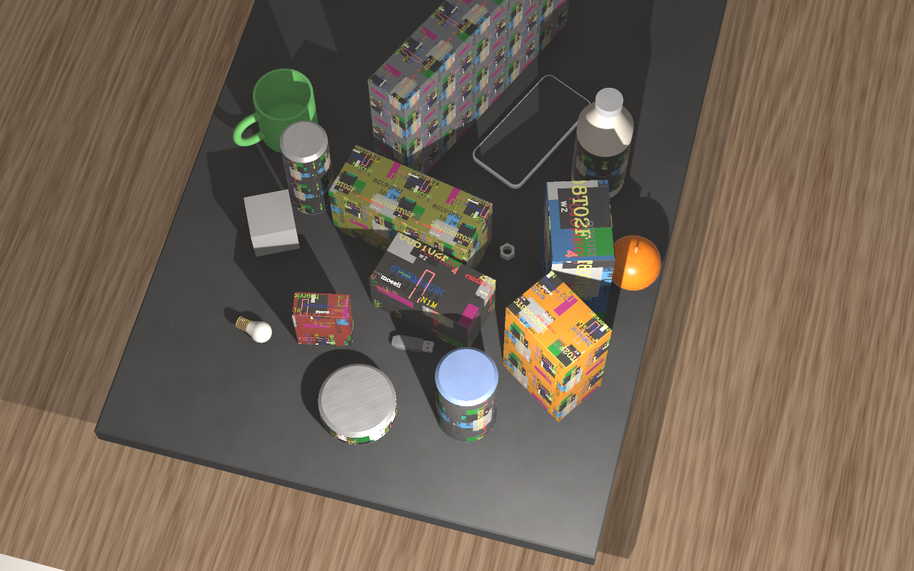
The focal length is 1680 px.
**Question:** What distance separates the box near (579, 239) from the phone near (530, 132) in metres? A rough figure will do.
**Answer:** 0.3 m

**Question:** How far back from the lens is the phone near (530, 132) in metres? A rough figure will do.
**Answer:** 2.0 m

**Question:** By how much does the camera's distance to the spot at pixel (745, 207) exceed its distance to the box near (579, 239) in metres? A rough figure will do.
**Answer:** 1.1 m

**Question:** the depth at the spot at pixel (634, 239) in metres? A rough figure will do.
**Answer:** 1.9 m

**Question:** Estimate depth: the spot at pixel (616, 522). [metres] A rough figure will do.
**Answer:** 2.6 m

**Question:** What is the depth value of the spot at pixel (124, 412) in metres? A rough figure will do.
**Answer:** 1.9 m

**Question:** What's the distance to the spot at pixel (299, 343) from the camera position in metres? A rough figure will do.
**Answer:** 1.9 m

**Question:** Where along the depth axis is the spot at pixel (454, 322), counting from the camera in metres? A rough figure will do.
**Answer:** 1.8 m

